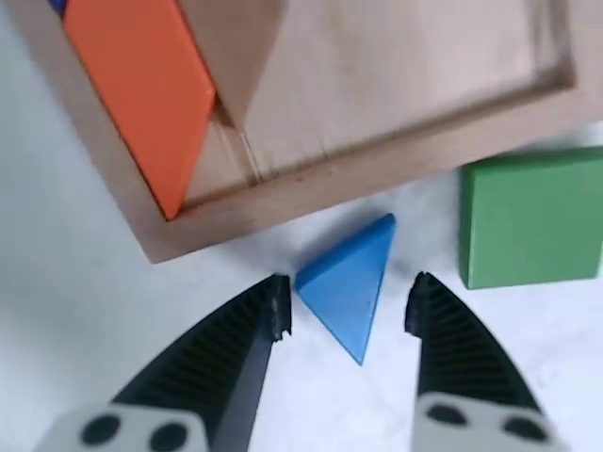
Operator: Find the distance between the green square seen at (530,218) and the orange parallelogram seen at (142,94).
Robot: about 102mm
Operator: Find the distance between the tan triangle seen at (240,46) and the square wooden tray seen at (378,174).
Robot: about 47mm
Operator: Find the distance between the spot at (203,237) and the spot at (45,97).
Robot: about 54mm
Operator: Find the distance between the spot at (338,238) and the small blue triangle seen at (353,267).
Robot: about 10mm
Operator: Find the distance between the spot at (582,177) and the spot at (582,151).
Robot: about 9mm
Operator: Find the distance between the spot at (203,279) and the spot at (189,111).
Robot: about 52mm
